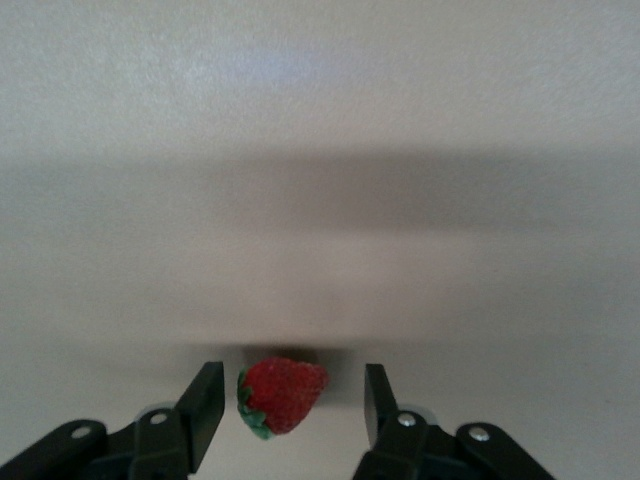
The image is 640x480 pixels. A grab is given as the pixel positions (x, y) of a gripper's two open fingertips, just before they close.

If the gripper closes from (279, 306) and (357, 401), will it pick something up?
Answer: No

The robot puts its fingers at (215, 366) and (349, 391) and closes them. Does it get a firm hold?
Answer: Yes

